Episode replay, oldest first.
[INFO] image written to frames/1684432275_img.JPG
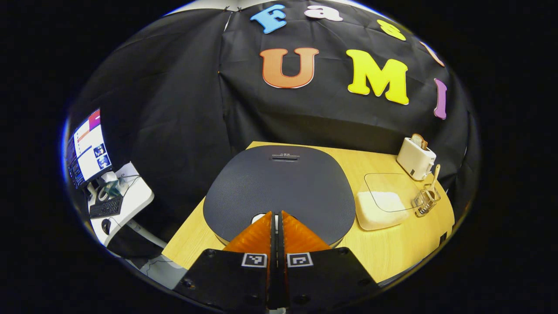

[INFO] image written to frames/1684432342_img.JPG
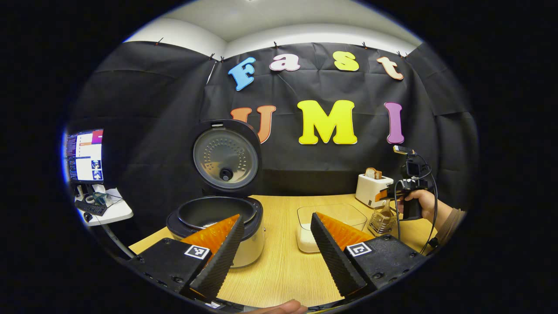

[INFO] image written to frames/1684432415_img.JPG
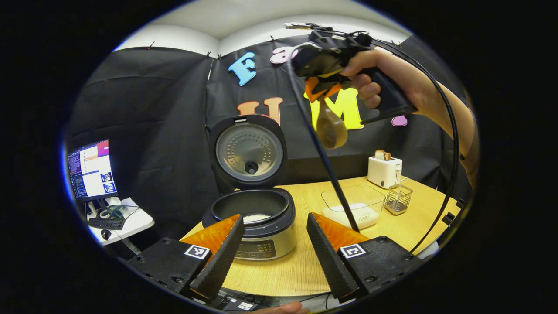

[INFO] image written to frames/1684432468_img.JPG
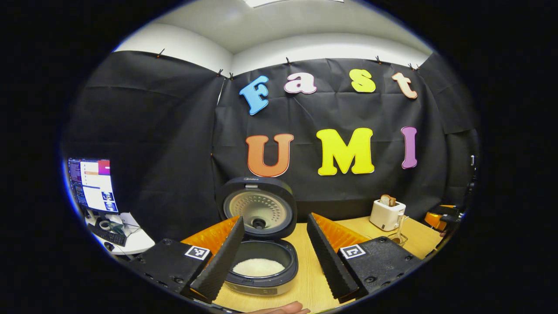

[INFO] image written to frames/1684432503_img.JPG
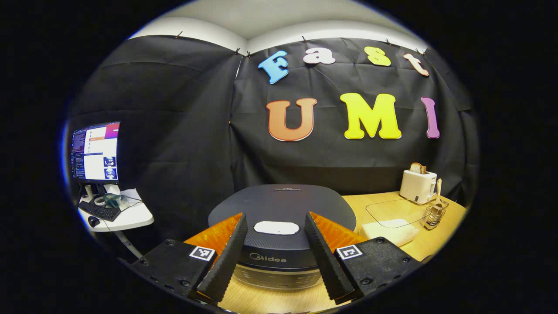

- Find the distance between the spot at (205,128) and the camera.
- Roughly 74.8 cm.
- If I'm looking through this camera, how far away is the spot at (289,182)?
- Roughly 75.7 cm.
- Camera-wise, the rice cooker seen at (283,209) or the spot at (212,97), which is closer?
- The rice cooker seen at (283,209).
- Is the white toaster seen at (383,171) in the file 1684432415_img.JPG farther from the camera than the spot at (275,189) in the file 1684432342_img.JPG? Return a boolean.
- False
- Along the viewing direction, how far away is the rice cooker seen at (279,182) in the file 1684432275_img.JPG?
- Roughly 18.7 cm.
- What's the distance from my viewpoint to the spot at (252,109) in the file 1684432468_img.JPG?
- Roughly 87.7 cm.
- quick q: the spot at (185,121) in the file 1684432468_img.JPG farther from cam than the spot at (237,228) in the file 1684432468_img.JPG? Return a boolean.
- True
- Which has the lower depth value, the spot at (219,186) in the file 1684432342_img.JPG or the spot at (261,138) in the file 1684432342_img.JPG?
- The spot at (219,186) in the file 1684432342_img.JPG.
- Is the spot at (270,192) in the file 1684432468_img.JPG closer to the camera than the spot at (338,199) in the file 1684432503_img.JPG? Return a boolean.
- False
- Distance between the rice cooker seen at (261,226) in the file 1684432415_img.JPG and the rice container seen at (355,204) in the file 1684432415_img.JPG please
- Roughly 36.5 cm.
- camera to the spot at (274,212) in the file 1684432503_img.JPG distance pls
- Roughly 16.8 cm.
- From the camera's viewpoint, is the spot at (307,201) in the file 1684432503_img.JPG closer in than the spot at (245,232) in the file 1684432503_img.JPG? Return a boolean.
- False
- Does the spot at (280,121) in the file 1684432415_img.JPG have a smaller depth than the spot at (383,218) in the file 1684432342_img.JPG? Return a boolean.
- False
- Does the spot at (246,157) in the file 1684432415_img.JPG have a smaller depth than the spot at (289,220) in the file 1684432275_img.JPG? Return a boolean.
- False
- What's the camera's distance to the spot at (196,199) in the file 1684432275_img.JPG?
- Roughly 84.8 cm.
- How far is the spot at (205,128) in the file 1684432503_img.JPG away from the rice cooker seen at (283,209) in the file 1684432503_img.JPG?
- Roughly 78.0 cm.
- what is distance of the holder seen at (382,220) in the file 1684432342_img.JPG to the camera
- Roughly 28.4 cm.
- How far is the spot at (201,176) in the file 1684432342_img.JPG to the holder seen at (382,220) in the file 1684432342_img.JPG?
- Roughly 55.0 cm.
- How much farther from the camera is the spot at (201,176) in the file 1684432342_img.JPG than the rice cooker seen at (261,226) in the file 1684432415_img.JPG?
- 12.2 cm.
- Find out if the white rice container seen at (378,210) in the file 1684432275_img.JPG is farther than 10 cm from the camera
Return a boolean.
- True
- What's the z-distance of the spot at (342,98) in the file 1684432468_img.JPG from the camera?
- Roughly 69.0 cm.
